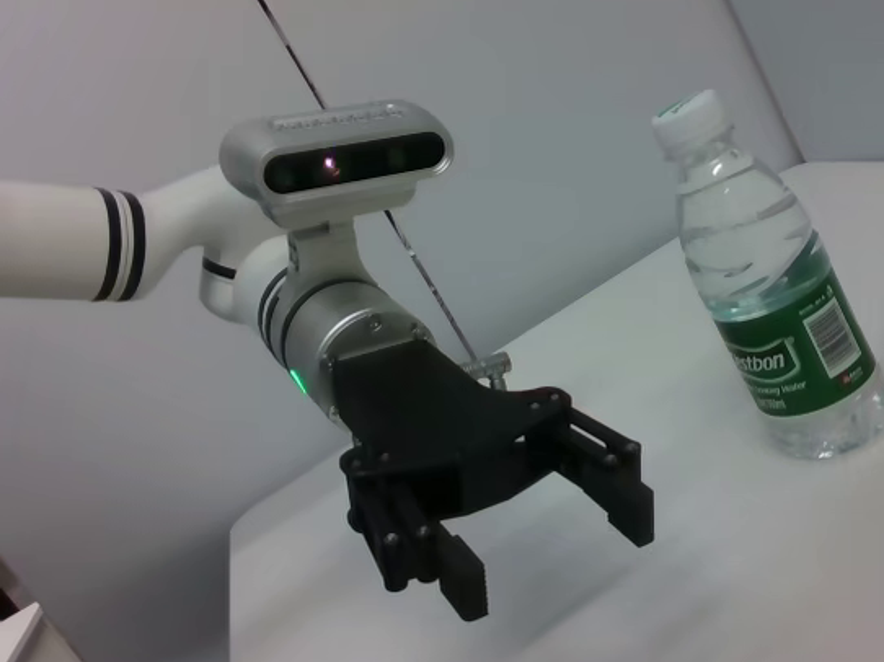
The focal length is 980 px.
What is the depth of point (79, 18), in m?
0.76
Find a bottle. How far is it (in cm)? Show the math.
Pixel: (755, 253)
Edge pixels: (678, 102), (850, 449)
Size in the image = √((850 − 678)² + (449 − 102)²) = 387 px
Real size ≈ 18.0 cm
Distance from the camera = focal length × real size ÷ size in the image = 980 × 18.0 ÷ 387 = 45.6 cm
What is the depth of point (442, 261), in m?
0.88
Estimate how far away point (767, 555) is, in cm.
42.7
